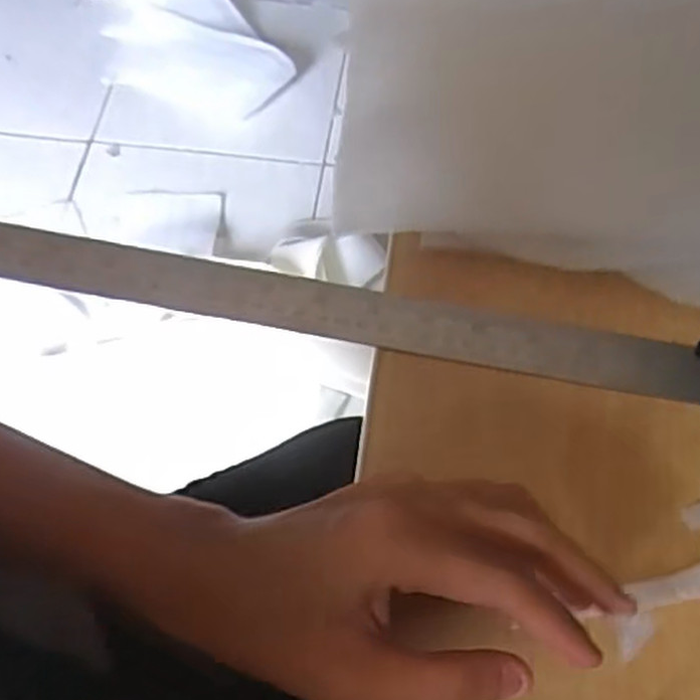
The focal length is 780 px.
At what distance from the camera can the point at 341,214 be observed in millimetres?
370

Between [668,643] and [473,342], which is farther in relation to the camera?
[473,342]

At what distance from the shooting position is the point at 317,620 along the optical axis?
24.6 cm

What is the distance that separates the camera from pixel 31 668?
41.4cm

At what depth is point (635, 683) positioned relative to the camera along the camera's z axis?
0.285 meters

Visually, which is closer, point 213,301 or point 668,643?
point 668,643

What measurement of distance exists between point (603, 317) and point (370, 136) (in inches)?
5.64

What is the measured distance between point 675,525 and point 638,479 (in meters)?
0.025

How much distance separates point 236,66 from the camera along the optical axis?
144.0cm

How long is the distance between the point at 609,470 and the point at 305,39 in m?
1.465

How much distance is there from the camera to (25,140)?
56.00 inches

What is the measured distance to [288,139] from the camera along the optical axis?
4.608 feet

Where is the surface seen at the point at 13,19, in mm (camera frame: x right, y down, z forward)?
(-617, -616, 1577)

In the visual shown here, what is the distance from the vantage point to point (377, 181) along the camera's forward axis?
0.378 meters

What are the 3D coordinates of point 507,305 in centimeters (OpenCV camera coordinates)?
(7.6, -2.1, 36.4)

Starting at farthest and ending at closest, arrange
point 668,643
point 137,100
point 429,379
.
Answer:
point 137,100
point 429,379
point 668,643

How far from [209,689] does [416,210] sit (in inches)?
12.30

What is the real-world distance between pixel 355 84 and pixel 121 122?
1.156 meters

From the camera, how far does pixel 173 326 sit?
1.184 metres

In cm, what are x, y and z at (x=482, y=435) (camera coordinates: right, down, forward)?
(6.0, 3.9, 34.2)

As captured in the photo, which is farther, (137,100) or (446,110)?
(137,100)

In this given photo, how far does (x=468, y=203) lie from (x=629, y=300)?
89mm

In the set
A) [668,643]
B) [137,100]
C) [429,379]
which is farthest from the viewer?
[137,100]
